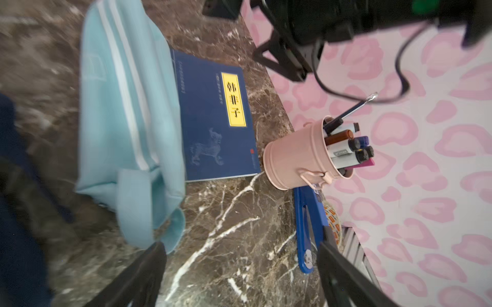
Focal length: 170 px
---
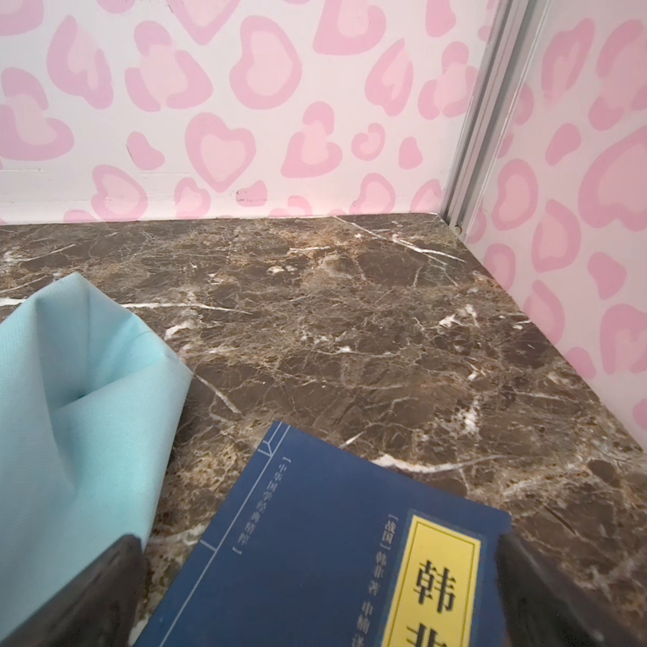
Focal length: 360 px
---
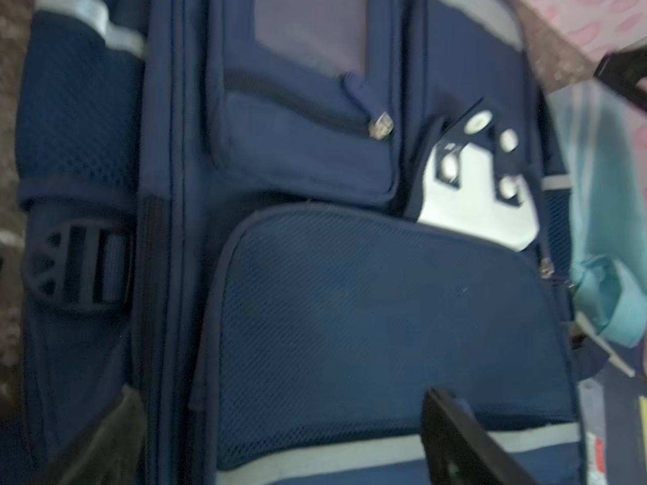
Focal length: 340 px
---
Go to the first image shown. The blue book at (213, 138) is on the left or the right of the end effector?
left
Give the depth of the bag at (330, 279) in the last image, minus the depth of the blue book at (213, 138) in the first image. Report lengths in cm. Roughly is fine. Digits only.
-11
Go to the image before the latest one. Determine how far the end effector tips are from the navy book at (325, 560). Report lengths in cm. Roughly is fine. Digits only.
9
